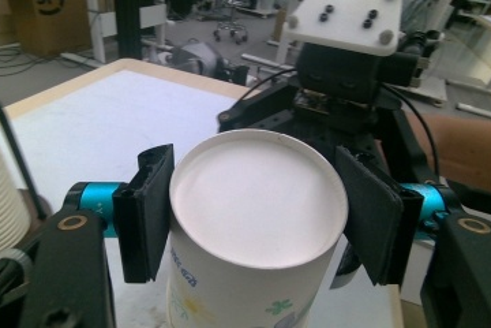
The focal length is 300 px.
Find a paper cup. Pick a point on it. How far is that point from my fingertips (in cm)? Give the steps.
Where the fingertips would meet: pixel (251, 183), depth ~ 11.4 cm
Paper cup: pixel (259, 196), depth ~ 8.9 cm
Ahead = object depth - fingertip depth = 8.9 - 11.4 = -2.5 cm
Right of the fingertips ~ 0.0 cm
Down from the fingertips ~ 0.2 cm
Total distance = sqrt(ahead**2 + right**2 + down**2) = sqrt((-2.5)**2 + 0.0**2 + 0.2**2) = 2.5 cm
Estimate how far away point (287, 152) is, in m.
0.102
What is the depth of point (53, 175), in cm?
33.5
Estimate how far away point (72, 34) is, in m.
2.323
